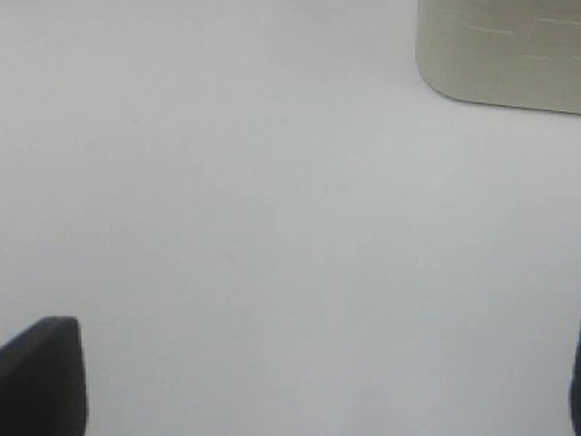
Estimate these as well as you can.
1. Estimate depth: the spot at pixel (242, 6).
46.2 centimetres
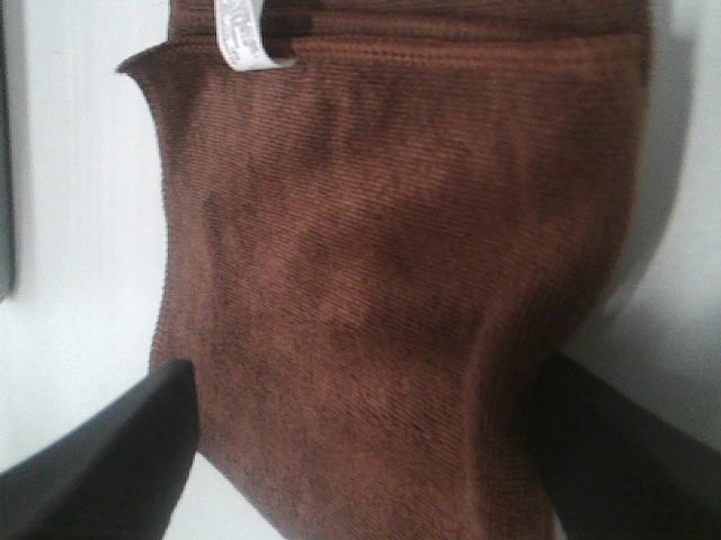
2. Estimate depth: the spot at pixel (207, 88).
15.6 centimetres
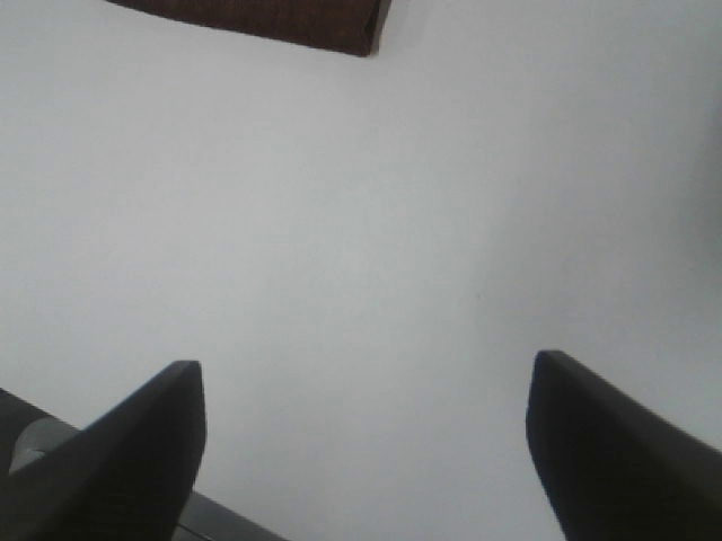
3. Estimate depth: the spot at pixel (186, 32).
29.9 centimetres
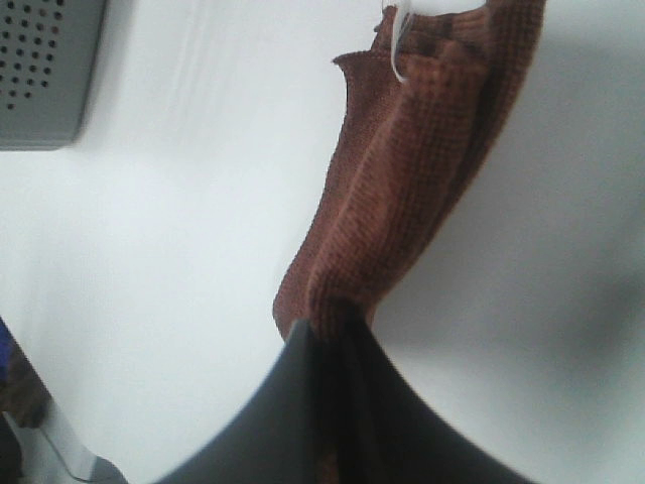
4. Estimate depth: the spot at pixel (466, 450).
6.8 centimetres
